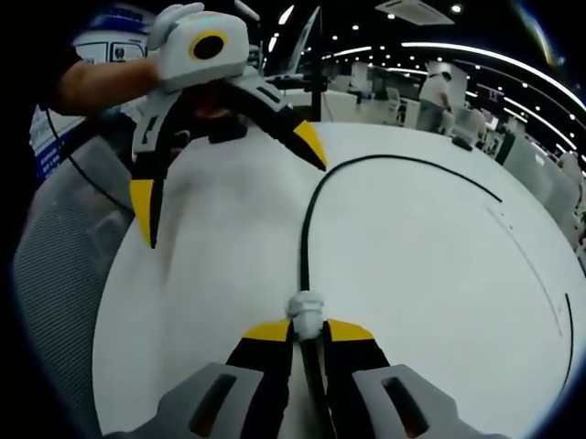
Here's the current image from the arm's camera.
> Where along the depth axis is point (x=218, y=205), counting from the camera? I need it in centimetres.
Point (x=218, y=205) sits about 22.3 centimetres away.
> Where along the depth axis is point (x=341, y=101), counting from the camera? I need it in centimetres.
Point (x=341, y=101) sits about 162.5 centimetres away.
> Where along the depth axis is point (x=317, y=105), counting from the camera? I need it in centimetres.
Point (x=317, y=105) sits about 61.9 centimetres away.
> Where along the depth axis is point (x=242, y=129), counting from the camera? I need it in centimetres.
Point (x=242, y=129) sits about 41.9 centimetres away.
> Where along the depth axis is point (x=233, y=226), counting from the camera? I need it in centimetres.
Point (x=233, y=226) sits about 19.6 centimetres away.
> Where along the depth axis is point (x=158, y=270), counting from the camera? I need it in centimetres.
Point (x=158, y=270) sits about 15.1 centimetres away.
